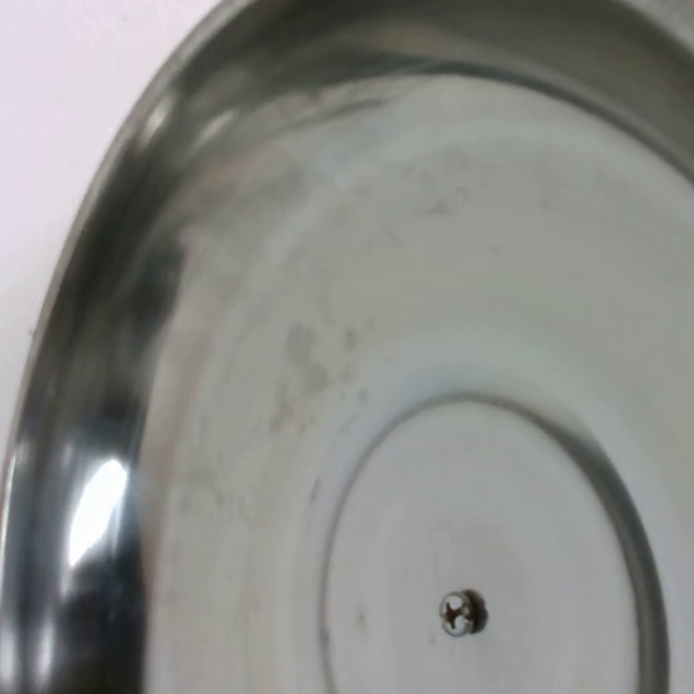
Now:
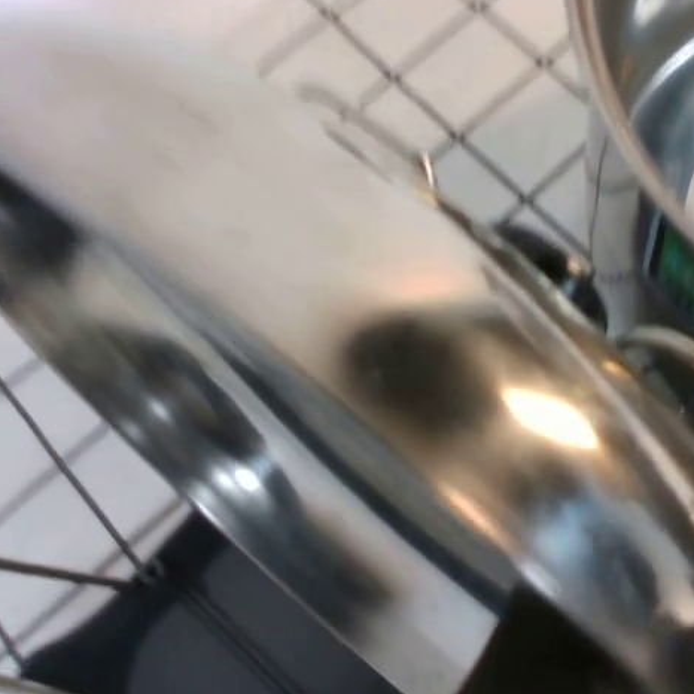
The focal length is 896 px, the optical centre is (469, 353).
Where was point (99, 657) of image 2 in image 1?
out of view
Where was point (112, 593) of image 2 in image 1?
out of view
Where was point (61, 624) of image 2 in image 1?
out of view
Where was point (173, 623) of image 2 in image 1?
out of view
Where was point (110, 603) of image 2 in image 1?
out of view
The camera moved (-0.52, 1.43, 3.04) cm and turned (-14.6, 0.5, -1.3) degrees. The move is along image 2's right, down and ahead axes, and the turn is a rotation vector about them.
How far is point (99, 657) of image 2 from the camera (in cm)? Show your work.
Match in image 1: out of view, so can't triangulate
Depth: about 31.0 cm
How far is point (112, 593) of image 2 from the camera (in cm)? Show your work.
Match in image 1: out of view, so can't triangulate
Depth: about 32.0 cm
